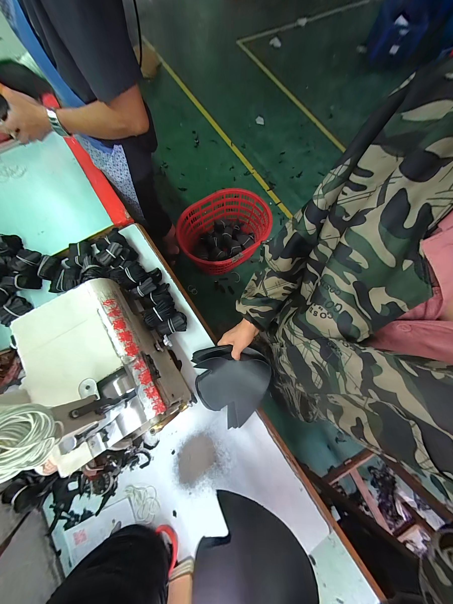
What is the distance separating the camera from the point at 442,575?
237mm

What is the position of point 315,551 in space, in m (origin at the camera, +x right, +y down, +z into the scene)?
(0.197, 0.550, 0.428)

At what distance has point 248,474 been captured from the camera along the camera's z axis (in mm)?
464

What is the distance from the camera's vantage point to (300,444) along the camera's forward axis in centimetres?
115.6

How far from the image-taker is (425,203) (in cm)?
16.8

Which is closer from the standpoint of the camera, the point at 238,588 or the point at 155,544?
the point at 238,588

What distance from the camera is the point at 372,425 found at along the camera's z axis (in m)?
0.27

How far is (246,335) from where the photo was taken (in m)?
0.46

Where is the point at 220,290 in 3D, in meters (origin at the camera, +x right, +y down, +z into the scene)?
(-0.045, -0.085, 1.407)

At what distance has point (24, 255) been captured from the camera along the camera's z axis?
57.5cm

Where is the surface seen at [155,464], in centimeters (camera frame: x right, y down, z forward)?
(-17.4, 39.6, 47.4)

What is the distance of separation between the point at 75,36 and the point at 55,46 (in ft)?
0.31

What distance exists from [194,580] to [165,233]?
1217mm

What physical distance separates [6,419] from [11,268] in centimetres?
58.4

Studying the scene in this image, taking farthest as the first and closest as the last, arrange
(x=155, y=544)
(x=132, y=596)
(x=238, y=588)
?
(x=155, y=544) → (x=132, y=596) → (x=238, y=588)

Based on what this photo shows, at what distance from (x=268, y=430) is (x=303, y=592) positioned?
0.23 m

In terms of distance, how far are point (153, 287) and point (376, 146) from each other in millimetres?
510

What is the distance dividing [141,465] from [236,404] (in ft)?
0.90

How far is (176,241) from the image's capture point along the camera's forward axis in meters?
1.30

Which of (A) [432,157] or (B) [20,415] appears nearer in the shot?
(A) [432,157]

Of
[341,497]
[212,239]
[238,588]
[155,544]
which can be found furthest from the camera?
[212,239]

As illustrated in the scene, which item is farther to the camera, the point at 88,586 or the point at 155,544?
the point at 155,544

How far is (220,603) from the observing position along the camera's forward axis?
28.1 centimetres
